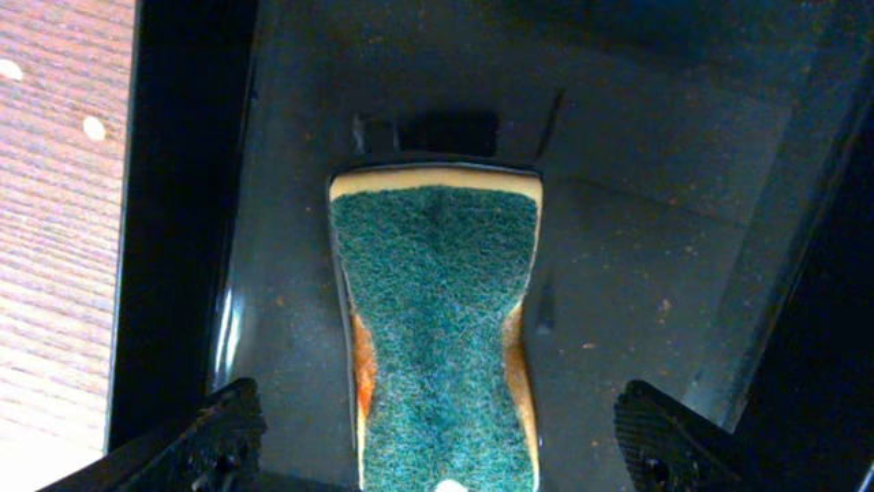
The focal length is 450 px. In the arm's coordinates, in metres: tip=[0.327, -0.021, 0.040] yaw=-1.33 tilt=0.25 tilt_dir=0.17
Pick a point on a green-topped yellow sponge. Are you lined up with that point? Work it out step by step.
Green-topped yellow sponge: pixel (437, 328)
Going straight down, the gripper lands at: (435, 365)
Gap right in the picture ≈ 0.000 m
Gap up in the picture ≈ 0.010 m
Picture right, in the arm's axes = (cos(yaw), sin(yaw)) = (cos(-1.33), sin(-1.33)) = (0.238, -0.971)
Picture up, in the arm's axes = (-sin(yaw), cos(yaw)) = (0.971, 0.238)
Move = gap right × picture right + gap up × picture up = 0.000 × (0.238, -0.971) + 0.010 × (0.971, 0.238) = (0.010, 0.002) m
New position = tip + move = (0.327, -0.021) + (0.010, 0.002) = (0.337, -0.019) m
Length of the move = √(0.010² + 0.002²) = 0.010 m
Lined up (within 0.02 m)? 0.010 < 0.02, so yes
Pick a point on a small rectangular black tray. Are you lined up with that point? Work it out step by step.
Small rectangular black tray: pixel (656, 246)
Going straight down, the gripper lands at: (435, 365)
Gap right in the picture ≈ 0.070 m
Gap up in the picture ≈ 0.025 m
Picture right, in the arm's axes = (cos(yaw), sin(yaw)) = (cos(-1.33), sin(-1.33)) = (0.238, -0.971)
Picture up, in the arm's axes = (-sin(yaw), cos(yaw)) = (0.971, 0.238)
Move = gap right × picture right + gap up × picture up = 0.070 × (0.238, -0.971) + 0.025 × (0.971, 0.238) = (0.041, -0.062) m
New position = tip + move = (0.327, -0.021) + (0.041, -0.062) = (0.368, -0.083) m
Length of the move = √(0.041² + (-0.062)²) = 0.074 m
Lined up (within 0.02 m)? 0.074 ≥ 0.02, so no
